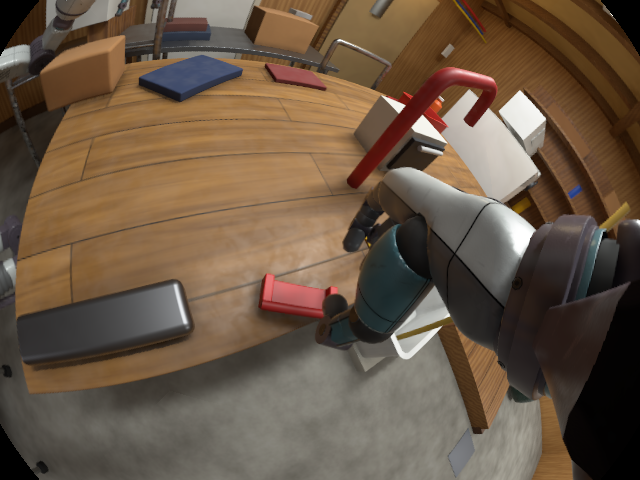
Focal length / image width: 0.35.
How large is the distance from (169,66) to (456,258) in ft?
2.671

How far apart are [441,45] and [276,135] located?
13.078 feet

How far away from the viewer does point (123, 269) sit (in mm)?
223

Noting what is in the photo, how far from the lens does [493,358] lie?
4.465 feet

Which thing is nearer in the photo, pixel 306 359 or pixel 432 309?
pixel 306 359

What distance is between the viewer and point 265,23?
812 mm

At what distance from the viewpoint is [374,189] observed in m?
0.175

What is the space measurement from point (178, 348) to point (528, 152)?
9.319ft

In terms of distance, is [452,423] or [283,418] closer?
[283,418]

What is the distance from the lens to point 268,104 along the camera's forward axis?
1.764ft

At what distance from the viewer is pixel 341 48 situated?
75.36 inches

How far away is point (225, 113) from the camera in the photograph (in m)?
0.449

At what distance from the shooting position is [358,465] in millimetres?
770

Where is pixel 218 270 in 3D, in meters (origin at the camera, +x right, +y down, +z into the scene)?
(-0.144, 0.043, 0.291)

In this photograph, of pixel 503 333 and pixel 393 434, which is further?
pixel 393 434

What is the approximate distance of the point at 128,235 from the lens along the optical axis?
0.245 metres

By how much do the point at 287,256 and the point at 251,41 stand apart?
1.431m

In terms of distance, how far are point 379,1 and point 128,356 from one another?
3.096 m

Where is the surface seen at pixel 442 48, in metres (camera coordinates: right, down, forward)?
(2.024, -3.164, 2.298)

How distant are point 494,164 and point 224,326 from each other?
69.14 inches

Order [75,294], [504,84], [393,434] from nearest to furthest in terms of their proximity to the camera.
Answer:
[75,294], [393,434], [504,84]

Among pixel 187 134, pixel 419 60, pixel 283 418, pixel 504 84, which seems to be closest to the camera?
pixel 187 134

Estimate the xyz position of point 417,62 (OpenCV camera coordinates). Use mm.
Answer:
(1579, -2874, 2548)
